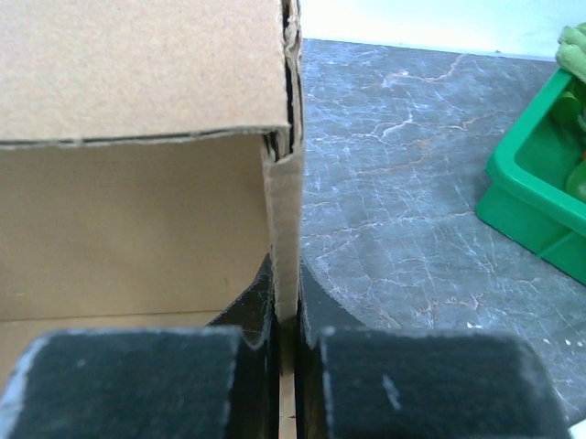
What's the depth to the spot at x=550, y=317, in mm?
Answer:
228mm
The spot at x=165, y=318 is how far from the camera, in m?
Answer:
0.215m
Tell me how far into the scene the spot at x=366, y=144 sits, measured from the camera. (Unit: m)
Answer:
0.299m
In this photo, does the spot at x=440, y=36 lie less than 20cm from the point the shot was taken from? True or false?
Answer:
False
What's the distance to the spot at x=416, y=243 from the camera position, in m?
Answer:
0.253m
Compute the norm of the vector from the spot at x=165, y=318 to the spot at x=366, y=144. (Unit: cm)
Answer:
20.3cm
